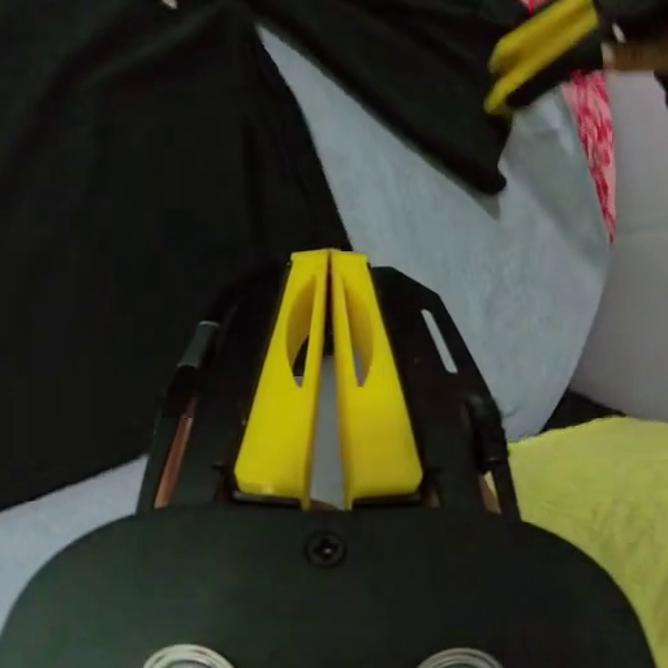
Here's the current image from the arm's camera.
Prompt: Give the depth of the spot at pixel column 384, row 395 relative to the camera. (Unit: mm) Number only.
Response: 82

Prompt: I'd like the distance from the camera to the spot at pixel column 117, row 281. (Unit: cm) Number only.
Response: 17.7

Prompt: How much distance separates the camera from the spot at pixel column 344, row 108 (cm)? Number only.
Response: 21.9

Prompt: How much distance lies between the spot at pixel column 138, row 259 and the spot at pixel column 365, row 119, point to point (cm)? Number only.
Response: 17.6

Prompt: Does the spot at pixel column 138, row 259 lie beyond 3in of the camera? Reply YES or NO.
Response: YES

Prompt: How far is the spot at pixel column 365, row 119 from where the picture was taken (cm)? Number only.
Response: 22.7

